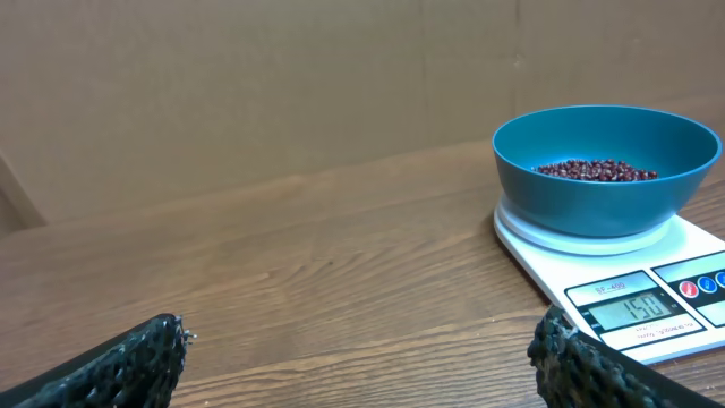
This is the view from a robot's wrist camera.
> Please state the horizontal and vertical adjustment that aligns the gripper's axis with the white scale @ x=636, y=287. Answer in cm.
21 cm to the right, 10 cm down
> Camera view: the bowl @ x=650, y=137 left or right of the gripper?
Right
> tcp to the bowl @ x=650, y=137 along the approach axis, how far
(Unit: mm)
269 mm
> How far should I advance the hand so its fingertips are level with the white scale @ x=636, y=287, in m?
0.15 m
